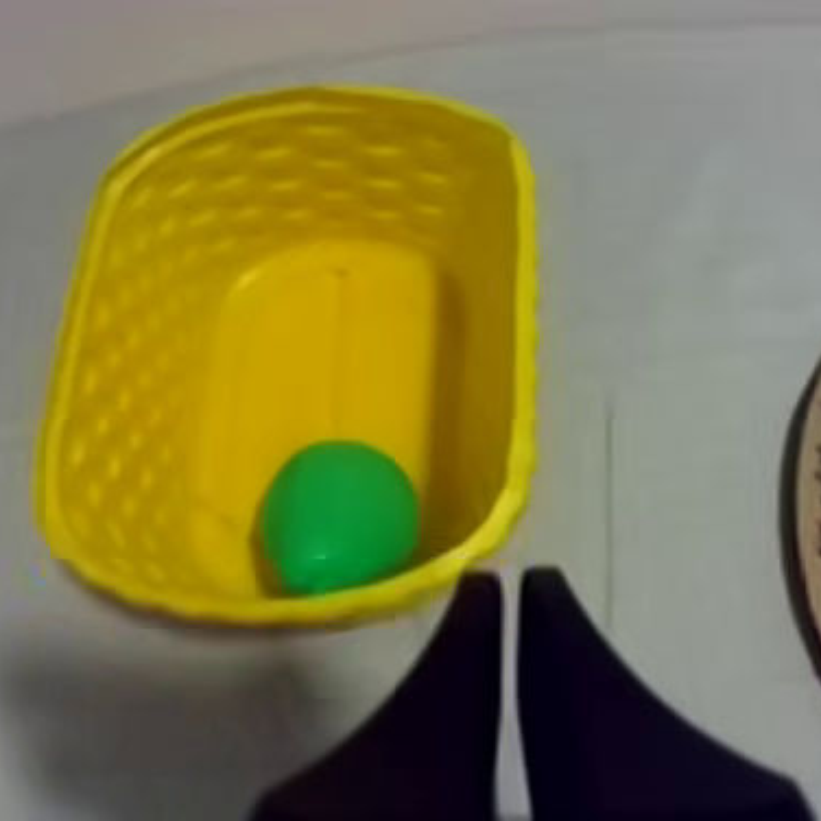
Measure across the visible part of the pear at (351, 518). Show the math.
Real span ≈ 7.0 cm
Edges: (258, 518), (418, 518)
Span in pixels = 418 − 258 = 160 px
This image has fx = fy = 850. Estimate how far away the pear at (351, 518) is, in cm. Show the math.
Distance = focal length × real span / span in pixels = 850 × 7.0 / 160 = 37.2 cm
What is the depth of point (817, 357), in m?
0.437
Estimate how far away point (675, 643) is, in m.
0.379
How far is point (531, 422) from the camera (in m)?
0.292
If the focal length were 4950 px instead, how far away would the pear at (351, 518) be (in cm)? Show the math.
Distance = focal length × real span / span in pixels = 4950 × 7.0 / 160 = 216.6 cm
